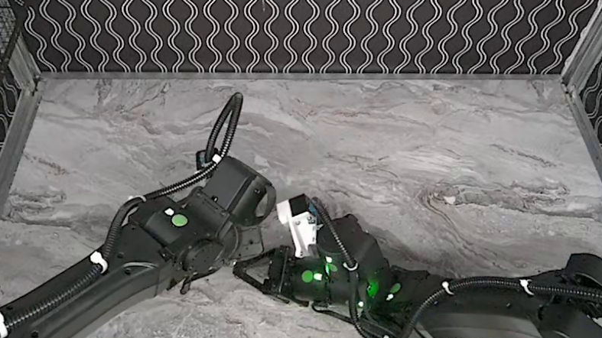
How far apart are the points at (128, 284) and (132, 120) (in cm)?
67.2
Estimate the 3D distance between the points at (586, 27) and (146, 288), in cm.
104.4
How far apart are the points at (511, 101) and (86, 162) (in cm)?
86.9
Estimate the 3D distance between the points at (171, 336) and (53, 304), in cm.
44.4
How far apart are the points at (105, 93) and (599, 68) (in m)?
1.027
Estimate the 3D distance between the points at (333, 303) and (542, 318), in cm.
27.9
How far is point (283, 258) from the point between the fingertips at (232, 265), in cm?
11.2
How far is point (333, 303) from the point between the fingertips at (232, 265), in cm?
16.4
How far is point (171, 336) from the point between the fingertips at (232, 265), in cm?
17.2
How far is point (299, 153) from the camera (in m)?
1.099
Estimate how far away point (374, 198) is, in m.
1.036
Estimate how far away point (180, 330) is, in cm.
88.4
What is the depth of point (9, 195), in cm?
104.6
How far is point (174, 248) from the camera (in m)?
0.547
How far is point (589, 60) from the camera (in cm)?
119.4
